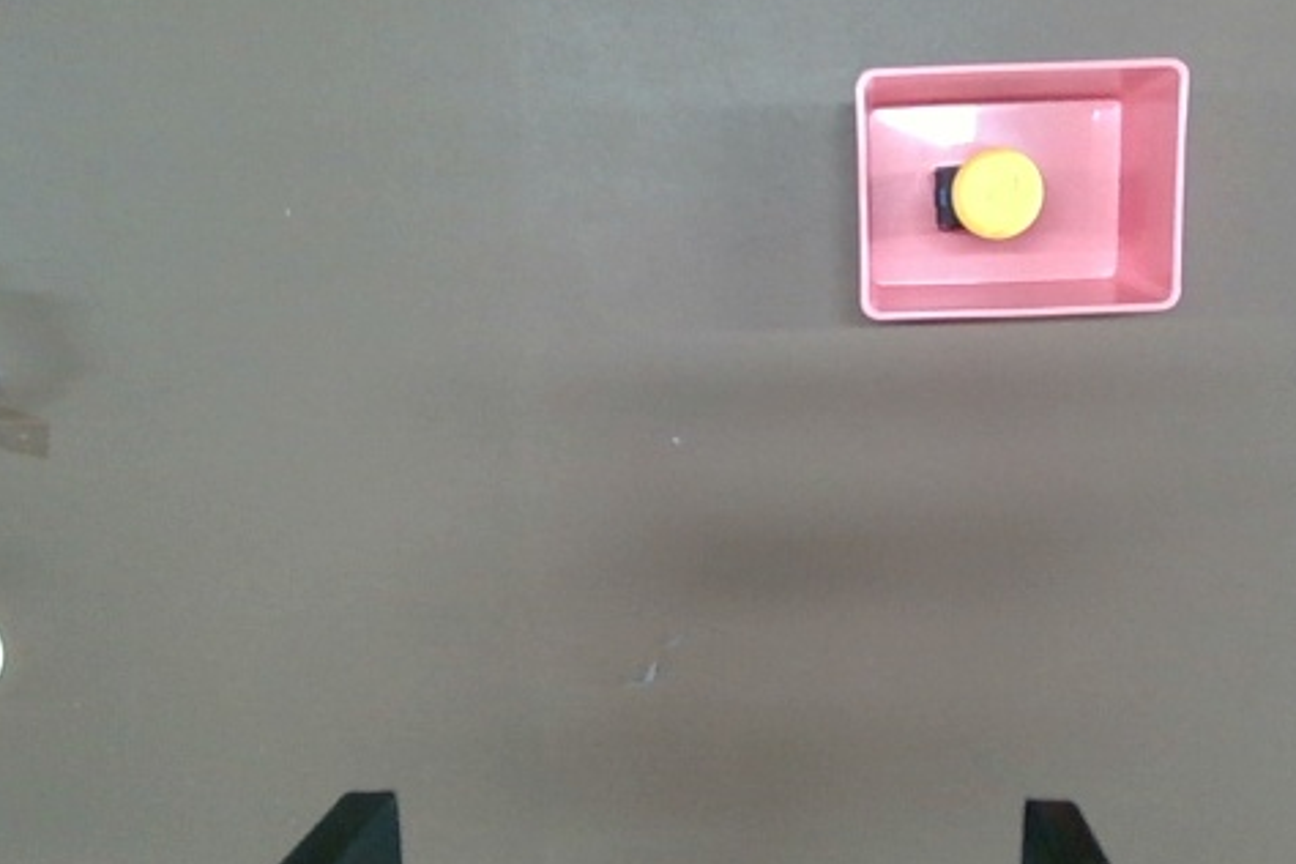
Query: Can you tell how far the pink bin is from the camera (millimeters)? No need to be exact. Just the number.
Result: 490
Query: Do you know how wide the pink bin is (millimeters)? No need to be exact. Just the number.
Result: 155
